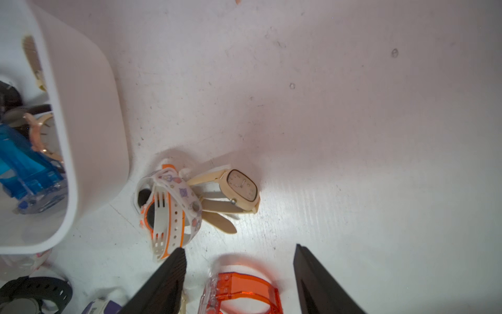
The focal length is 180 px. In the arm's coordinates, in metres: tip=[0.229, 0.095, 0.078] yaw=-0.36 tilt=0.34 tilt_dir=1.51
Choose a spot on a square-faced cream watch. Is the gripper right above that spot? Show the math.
Square-faced cream watch: pixel (241, 185)
Spot straight below the gripper: (254, 204)
Gap right in the picture: about -0.009 m
Gap up in the picture: about 0.022 m
Picture right, in the arm's axes = (cos(yaw), sin(yaw)) = (cos(-0.36), sin(-0.36)) = (0.936, -0.352)
Picture up, in the arm's axes = (-sin(yaw), cos(yaw)) = (0.352, 0.936)
Move = gap right * picture right + gap up * picture up = -0.009 * (0.936, -0.352) + 0.022 * (0.352, 0.936) = (-0.001, 0.024) m
Goal = tip + move = (0.229, 0.095) + (-0.001, 0.024) = (0.228, 0.119) m
Distance to move = sqrt((-0.001)^2 + 0.024^2) = 0.024 m
Lined up (within 0.02 m)? 0.024 >= 0.02, so no
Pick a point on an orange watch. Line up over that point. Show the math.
Orange watch: pixel (239, 285)
Spot straight below the gripper: (254, 204)
Gap right in the picture: about -0.012 m
Gap up in the picture: about -0.064 m
Picture right, in the arm's axes = (cos(yaw), sin(yaw)) = (cos(-0.36), sin(-0.36)) = (0.936, -0.352)
Picture up, in the arm's axes = (-sin(yaw), cos(yaw)) = (0.352, 0.936)
Move = gap right * picture right + gap up * picture up = -0.012 * (0.936, -0.352) + (-0.064) * (0.352, 0.936) = (-0.034, -0.056) m
Goal = tip + move = (0.229, 0.095) + (-0.034, -0.056) = (0.195, 0.039) m
Distance to move = sqrt((-0.034)^2 + (-0.056)^2) = 0.066 m
Lined up to begin with (within 0.02 m)? 0.066 >= 0.02, so no
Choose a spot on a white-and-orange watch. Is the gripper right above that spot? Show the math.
White-and-orange watch: pixel (160, 215)
Spot straight below the gripper: (254, 204)
Gap right in the picture: about -0.079 m
Gap up in the picture: about -0.003 m
Picture right, in the arm's axes = (cos(yaw), sin(yaw)) = (cos(-0.36), sin(-0.36)) = (0.936, -0.352)
Picture up, in the arm's axes = (-sin(yaw), cos(yaw)) = (0.352, 0.936)
Move = gap right * picture right + gap up * picture up = -0.079 * (0.936, -0.352) + (-0.003) * (0.352, 0.936) = (-0.075, 0.025) m
Goal = tip + move = (0.229, 0.095) + (-0.075, 0.025) = (0.154, 0.120) m
Distance to move = sqrt((-0.075)^2 + 0.025^2) = 0.079 m
Lined up (within 0.02 m)? 0.079 >= 0.02, so no
